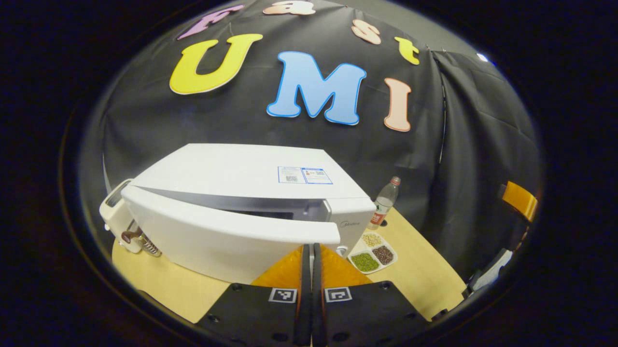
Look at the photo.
the depth at the microwave door @ (227, 236)? Around 126 mm
how much behind the white microwave oven @ (241, 168) is pixel (400, 99) Around 274 mm
what is distance of the divided dish @ (372, 253) to the camera Around 396 mm
From the camera, how far is pixel (329, 121)? Around 511 mm
